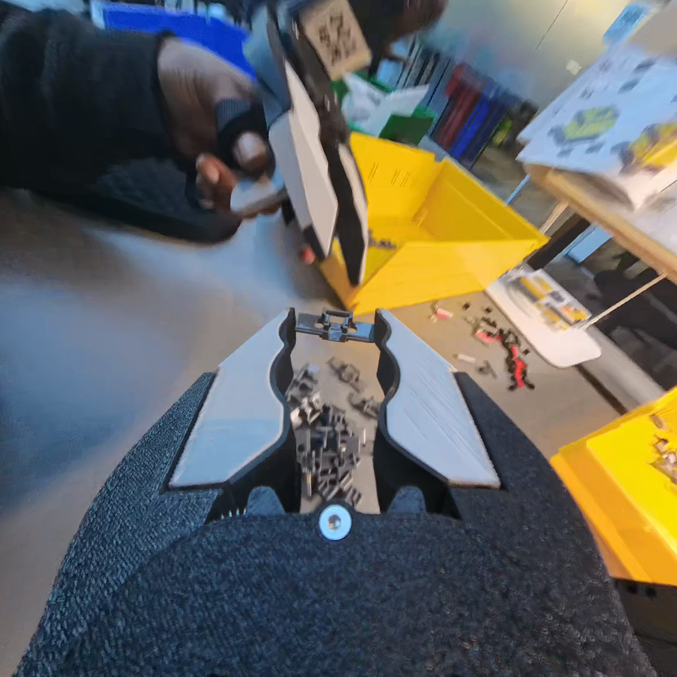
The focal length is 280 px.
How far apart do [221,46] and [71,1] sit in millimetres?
338

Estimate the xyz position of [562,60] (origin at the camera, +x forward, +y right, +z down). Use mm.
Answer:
(3042, 2396, -2974)

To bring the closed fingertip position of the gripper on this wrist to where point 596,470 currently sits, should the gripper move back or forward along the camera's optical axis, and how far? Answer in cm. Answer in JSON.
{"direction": "forward", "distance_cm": 7.1}

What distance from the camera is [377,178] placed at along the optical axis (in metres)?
0.412

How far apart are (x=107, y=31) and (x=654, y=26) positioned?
22.13 inches

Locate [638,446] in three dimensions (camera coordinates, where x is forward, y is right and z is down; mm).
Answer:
(329, 347, 125)

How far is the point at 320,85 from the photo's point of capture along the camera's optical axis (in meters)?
0.170

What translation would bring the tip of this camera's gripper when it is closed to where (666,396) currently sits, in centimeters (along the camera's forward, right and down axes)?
(6.0, 24.6, 5.8)

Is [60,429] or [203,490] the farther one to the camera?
[60,429]

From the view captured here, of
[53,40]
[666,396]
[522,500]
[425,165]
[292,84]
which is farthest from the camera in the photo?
[425,165]

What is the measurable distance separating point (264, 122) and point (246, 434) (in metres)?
0.162

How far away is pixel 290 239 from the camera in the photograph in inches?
13.51

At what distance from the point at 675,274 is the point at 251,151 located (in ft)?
1.423

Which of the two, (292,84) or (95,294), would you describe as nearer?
(292,84)

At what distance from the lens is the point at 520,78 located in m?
3.352

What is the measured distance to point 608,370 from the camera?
0.428 metres

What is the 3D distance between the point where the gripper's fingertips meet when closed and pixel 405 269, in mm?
127

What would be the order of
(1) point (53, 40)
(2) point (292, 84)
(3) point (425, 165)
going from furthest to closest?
(3) point (425, 165) → (1) point (53, 40) → (2) point (292, 84)

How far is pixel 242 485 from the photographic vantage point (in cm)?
6.3

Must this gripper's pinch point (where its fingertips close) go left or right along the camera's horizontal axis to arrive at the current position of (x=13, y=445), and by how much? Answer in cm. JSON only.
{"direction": "left", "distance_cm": 16.7}

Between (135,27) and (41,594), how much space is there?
574 millimetres

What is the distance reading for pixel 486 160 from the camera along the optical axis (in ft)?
14.562

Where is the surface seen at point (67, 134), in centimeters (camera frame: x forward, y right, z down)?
(18.7, -17.8, -13.4)

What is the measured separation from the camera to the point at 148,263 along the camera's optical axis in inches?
9.70

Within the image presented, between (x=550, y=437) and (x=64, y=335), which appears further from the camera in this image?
(x=550, y=437)

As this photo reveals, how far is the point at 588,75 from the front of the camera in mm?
361

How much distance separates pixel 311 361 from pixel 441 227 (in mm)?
367
